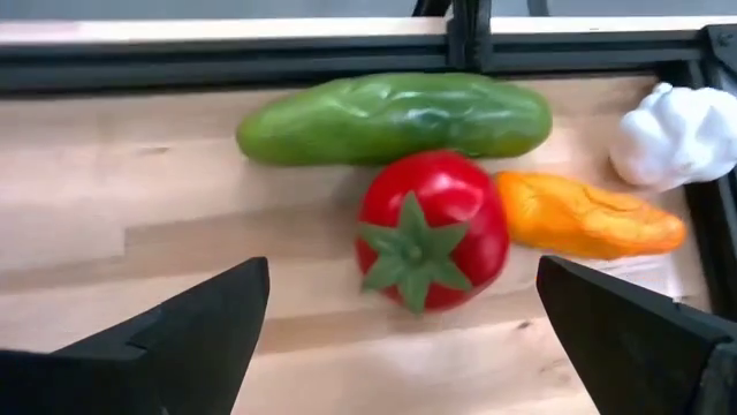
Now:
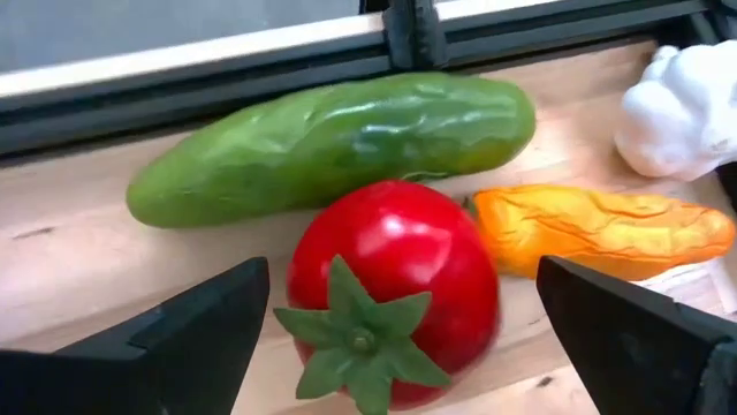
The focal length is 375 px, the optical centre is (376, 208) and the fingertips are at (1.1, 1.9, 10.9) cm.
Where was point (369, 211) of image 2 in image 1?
[427, 168]
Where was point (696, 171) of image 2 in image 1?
[666, 184]
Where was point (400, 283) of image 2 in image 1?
[448, 217]
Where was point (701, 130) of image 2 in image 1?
[674, 153]
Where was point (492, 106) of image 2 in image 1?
[521, 109]
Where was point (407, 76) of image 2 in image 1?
[461, 75]
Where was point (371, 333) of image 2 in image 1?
[422, 249]
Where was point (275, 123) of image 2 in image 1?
[361, 95]
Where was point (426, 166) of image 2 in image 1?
[464, 146]
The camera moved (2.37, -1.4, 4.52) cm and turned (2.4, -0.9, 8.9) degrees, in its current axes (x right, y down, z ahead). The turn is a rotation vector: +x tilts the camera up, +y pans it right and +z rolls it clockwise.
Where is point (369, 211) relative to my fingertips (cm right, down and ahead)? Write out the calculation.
Same point in image 1: (427, 168)
Lens distortion: small
With the camera's turn undone = (427, 168) rotated by (-2.4, 0.9, -8.9) degrees = (427, 176)
Parallax in x = 427 − 369 = 58 px
Pixels from centre = 427 − 376 = 51 px
Depth = (focal length × move right − pixels from centre × move ahead) ÷ parallax = (375 × 2.37 − 51 × 4.52) ÷ 58 = (888.75 − 230.52) ÷ 58 = 658.23 ÷ 58 = 11.3 cm
Right of the camera = (x − centre x) × depth ÷ focal length = (369 − 376) × 11.3 ÷ 375 = -0.2 cm
Down from the camera = (y − centre y) × depth ÷ focal length = (211 − 208) × 11.3 ÷ 375 = 0.1 cm
Offset = (right, down, depth) − fingertips = (-0.2, 0.1, 11.3) − (1.1, 1.9, 10.9) = (-1.3, -1.8, 0.4) cm
Would the fingertips close on that exact spot? maybe
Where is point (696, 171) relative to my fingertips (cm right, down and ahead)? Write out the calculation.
Same point in image 1: (666, 184)
Lens distortion: small
With the camera's turn undone = (666, 184) rotated by (-2.4, 0.9, -8.9) degrees = (668, 154)
Parallax in x = 668 − 696 = -28 px
Pixels from centre = 668 − 376 = 292 px
Depth = (focal length × move right − pixels from centre × move ahead) ÷ parallax = (375 × 2.37 − 292 × 4.52) ÷ (-28) = (888.75 − 1319.84) ÷ (-28) = -431.09 ÷ (-28) = 15.4 cm
Right of the camera ≈ 13.3 cm
Down from the camera ≈ -1.5 cm
Offset = (right, down, depth) − fingertips = (13.3, -1.5, 15.4) − (1.1, 1.9, 10.9) = (12.2, -3.4, 4.5) cm
Would the fingertips close on that exact spot? no
